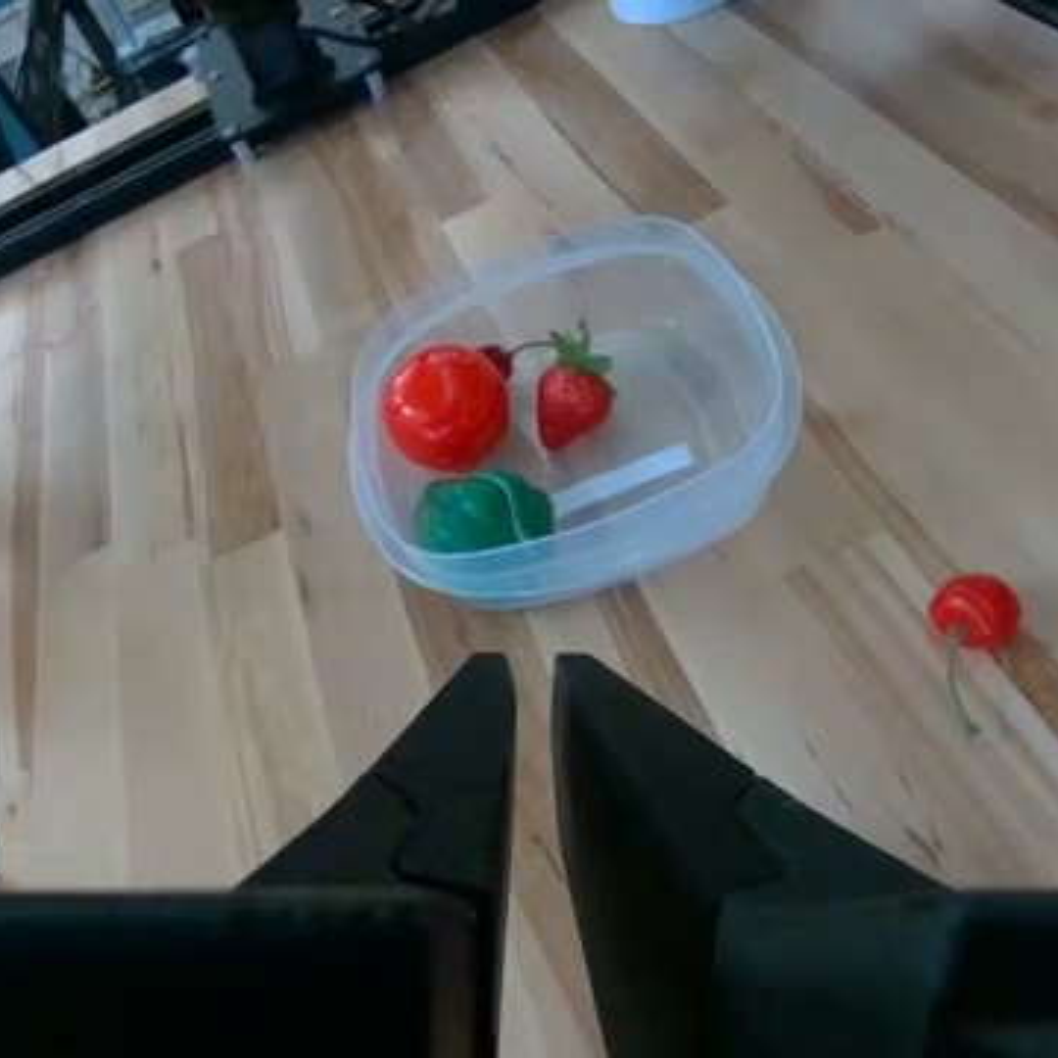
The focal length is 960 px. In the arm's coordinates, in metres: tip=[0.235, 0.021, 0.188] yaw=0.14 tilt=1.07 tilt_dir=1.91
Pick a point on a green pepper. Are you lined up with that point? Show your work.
Green pepper: pixel (483, 512)
Going straight down, the gripper lands at: (757, 1054)
Offset right in the picture ≈ -0.063 m
Offset up in the picture ≈ 0.178 m
Picture right, in the arm's axes = (cos(yaw), sin(yaw)) = (cos(0.14), sin(0.14)) = (0.990, 0.140)
Picture up, in the arm's axes = (-sin(yaw), cos(yaw)) = (-0.140, 0.990)
Move = offset right · picture right + offset up · picture up = -0.063 · (0.990, 0.140) + 0.178 · (-0.140, 0.990) = (-0.087, 0.167) m
Target = tip + move = (0.235, 0.021) + (-0.087, 0.167) = (0.148, 0.188) m
Distance to move = √((-0.087)² + 0.167²) = 0.188 m
Lined up (within 0.02 m)? 0.188 ≥ 0.02, so no
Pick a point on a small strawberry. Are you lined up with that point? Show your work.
Small strawberry: pixel (574, 386)
Going straight down, the gripper lands at: (757, 1054)
Offset right in the picture ≈ -0.025 m
Offset up in the picture ≈ 0.245 m
Picture right, in the arm's axes = (cos(yaw), sin(yaw)) = (cos(0.14), sin(0.14)) = (0.990, 0.140)
Picture up, in the arm's axes = (-sin(yaw), cos(yaw)) = (-0.140, 0.990)
Move = offset right · picture right + offset up · picture up = -0.025 · (0.990, 0.140) + 0.245 · (-0.140, 0.990) = (-0.059, 0.239) m
Target = tip + move = (0.235, 0.021) + (-0.059, 0.239) = (0.176, 0.260) m
Distance to move = √((-0.059)² + 0.239²) = 0.246 m
Lined up (within 0.02 m)? 0.246 ≥ 0.02, so no
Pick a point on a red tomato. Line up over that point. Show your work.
Red tomato: pixel (448, 398)
Going straight down, the gripper lands at: (757, 1054)
Offset right in the picture ≈ -0.075 m
Offset up in the picture ≈ 0.242 m
Picture right, in the arm's axes = (cos(yaw), sin(yaw)) = (cos(0.14), sin(0.14)) = (0.990, 0.140)
Picture up, in the arm's axes = (-sin(yaw), cos(yaw)) = (-0.140, 0.990)
Move = offset right · picture right + offset up · picture up = -0.075 · (0.990, 0.140) + 0.242 · (-0.140, 0.990) = (-0.108, 0.229) m
Target = tip + move = (0.235, 0.021) + (-0.108, 0.229) = (0.127, 0.250) m
Distance to move = √((-0.108)² + 0.229²) = 0.253 m
Already lined up (within 0.02 m)? 0.253 ≥ 0.02, so no
